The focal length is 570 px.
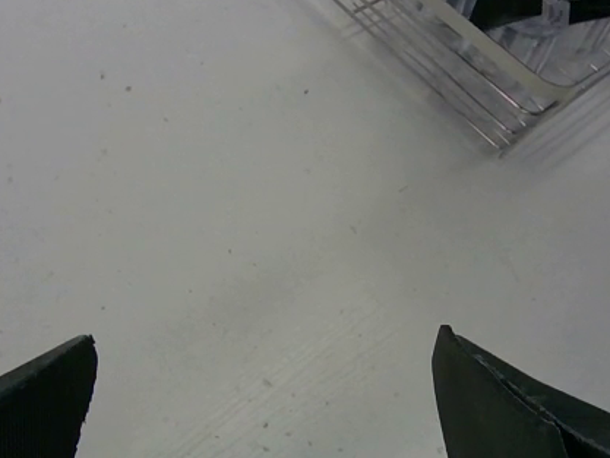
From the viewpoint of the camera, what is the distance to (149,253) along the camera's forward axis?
0.426 meters

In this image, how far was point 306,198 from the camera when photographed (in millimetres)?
470

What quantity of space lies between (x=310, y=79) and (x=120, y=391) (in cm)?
32.2

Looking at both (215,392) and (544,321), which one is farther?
(544,321)

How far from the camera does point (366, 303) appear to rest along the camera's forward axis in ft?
1.411

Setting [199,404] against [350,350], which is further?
[350,350]

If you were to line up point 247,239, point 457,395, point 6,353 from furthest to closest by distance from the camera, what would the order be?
point 247,239, point 6,353, point 457,395

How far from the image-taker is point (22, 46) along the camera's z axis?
1.670ft

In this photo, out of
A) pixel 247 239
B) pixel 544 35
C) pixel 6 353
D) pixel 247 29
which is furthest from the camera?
pixel 247 29

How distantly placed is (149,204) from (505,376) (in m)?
0.369

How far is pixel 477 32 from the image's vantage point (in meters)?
0.447

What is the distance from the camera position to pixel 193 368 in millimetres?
387

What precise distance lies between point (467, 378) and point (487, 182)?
40.4 cm

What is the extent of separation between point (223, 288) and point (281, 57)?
242 millimetres

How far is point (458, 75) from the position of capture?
56.6 centimetres

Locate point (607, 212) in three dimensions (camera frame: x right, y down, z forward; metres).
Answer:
(0.268, -0.014, 0.509)

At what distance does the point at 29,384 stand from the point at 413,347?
1.113 ft

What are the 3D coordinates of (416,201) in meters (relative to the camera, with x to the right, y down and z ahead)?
(0.093, -0.023, 0.484)

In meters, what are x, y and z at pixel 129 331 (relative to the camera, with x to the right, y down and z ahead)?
(-0.123, 0.072, 0.393)

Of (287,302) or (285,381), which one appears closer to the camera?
(285,381)

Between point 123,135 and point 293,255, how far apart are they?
0.175 metres

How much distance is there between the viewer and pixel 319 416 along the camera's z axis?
15.04 inches

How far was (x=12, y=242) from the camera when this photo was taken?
0.415m
